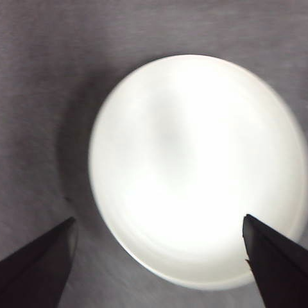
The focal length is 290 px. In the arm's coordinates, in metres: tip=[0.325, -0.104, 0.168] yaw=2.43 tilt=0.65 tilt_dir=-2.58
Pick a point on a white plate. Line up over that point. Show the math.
White plate: pixel (198, 167)
Going straight down, the gripper lands at: (129, 228)
Gap right in the picture ~ 0.067 m
Gap up in the picture ~ 0.058 m
Picture right, in the arm's axes = (cos(yaw), sin(yaw)) = (cos(2.43), sin(2.43)) = (-0.757, 0.653)
Picture up, in the arm's axes = (-sin(yaw), cos(yaw)) = (-0.653, -0.757)
Move = gap right * picture right + gap up * picture up = 0.067 * (-0.757, 0.653) + 0.058 * (-0.653, -0.757) = (-0.089, 0.000) m
Target = tip + move = (0.325, -0.104) + (-0.089, 0.000) = (0.236, -0.104) m
Distance to move = sqrt((-0.089)**2 + 0.000**2) = 0.089 m
Lined up before moving (within 0.02 m)? 0.089 >= 0.02, so no
